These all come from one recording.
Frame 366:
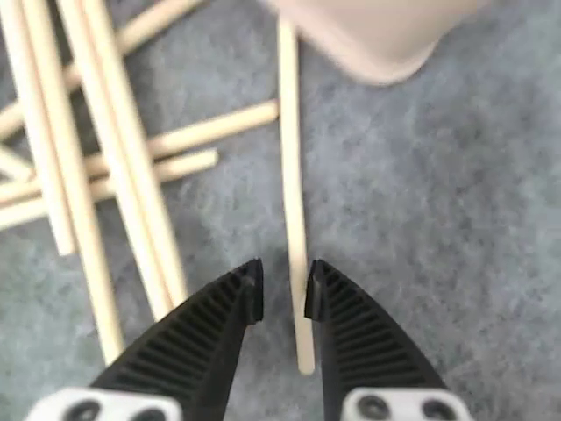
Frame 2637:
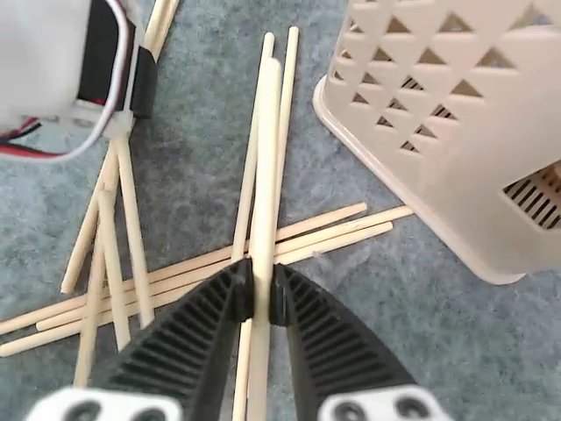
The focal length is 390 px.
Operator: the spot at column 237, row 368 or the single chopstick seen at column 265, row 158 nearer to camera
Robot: The single chopstick seen at column 265, row 158
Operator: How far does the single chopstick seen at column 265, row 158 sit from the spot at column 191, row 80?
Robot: 11.2 cm
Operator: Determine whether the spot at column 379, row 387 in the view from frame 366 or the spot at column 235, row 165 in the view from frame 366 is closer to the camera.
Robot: The spot at column 379, row 387 in the view from frame 366
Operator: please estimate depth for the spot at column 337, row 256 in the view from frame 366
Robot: 13.5 cm
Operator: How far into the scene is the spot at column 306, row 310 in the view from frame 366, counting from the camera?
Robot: 11.9 cm
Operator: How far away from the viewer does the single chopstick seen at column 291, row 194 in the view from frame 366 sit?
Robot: 12.7 cm
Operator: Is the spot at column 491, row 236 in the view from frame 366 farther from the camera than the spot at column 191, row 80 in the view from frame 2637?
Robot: No
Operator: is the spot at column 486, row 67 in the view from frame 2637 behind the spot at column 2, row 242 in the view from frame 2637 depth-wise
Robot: No
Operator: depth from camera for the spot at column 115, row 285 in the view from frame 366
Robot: 12.3 cm
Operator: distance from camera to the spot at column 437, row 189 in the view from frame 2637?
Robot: 18.9 cm
